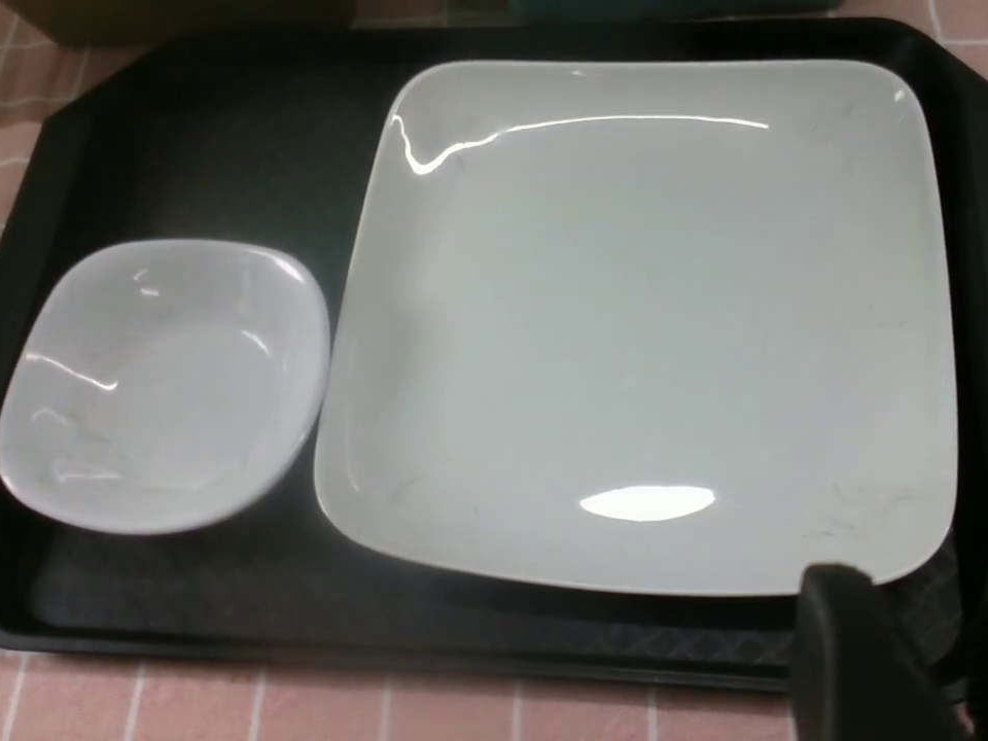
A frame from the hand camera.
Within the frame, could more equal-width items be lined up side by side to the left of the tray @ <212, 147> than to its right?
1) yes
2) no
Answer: 2) no
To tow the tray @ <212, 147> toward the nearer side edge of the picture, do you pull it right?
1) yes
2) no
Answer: 2) no
